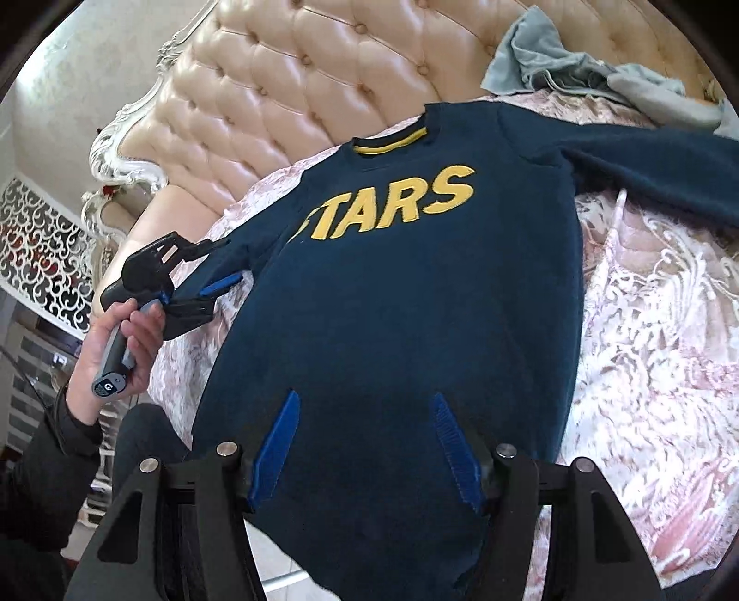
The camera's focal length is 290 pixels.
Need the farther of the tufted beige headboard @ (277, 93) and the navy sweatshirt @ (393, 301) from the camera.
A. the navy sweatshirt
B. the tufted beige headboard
B
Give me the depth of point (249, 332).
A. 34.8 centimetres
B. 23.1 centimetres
B
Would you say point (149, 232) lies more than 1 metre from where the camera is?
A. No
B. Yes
A
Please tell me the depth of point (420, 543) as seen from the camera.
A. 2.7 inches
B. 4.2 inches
B
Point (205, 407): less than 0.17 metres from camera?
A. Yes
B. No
B
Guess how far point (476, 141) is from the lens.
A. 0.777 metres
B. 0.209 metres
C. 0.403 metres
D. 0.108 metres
B
